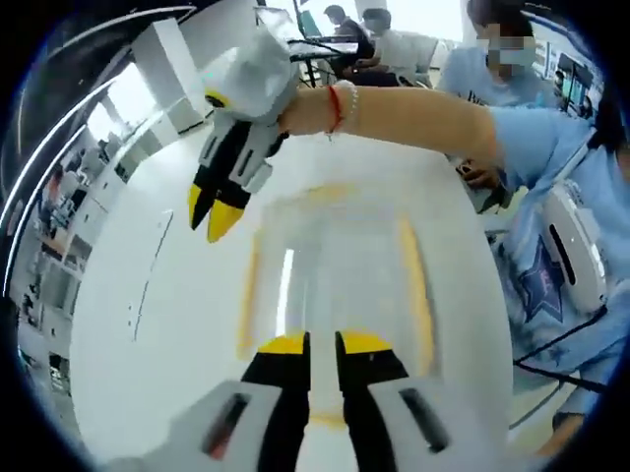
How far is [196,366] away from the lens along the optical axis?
19.9 cm

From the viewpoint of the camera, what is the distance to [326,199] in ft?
1.020

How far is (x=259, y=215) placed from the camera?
0.321 meters

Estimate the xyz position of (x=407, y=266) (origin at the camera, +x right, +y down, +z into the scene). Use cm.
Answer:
(10.2, 3.8, 23.0)

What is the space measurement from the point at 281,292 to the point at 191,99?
4436mm

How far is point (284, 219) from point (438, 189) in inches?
9.60

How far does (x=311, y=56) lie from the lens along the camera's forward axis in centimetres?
56.1

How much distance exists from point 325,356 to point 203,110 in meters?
4.655

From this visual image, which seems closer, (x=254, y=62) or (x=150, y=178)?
(x=254, y=62)

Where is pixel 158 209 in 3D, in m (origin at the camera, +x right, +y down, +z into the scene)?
(-0.422, -0.065, 0.418)

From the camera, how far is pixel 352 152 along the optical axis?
36.3 centimetres

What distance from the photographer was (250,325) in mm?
225

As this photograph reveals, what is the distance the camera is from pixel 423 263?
0.745 feet

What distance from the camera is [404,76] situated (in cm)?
123.0

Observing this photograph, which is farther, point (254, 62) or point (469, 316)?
point (469, 316)

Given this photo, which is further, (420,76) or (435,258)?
(420,76)

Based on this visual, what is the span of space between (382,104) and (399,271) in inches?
7.62

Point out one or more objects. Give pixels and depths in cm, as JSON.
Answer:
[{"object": "storage box", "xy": [336, 265], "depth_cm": 24.9}]
